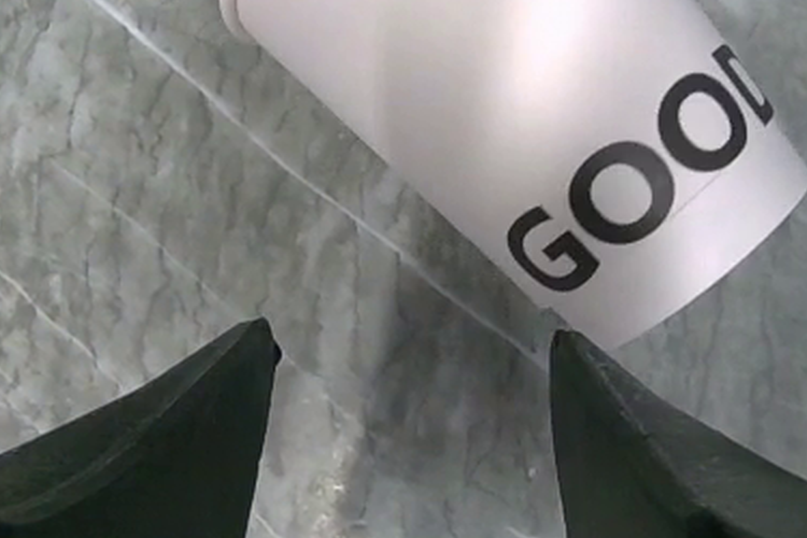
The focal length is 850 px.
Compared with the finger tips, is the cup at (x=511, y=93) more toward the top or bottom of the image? The cup at (x=511, y=93) is closer to the top edge than the finger tips.
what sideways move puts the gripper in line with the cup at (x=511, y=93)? Roughly 0.7 in right.
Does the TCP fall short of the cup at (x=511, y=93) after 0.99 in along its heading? yep
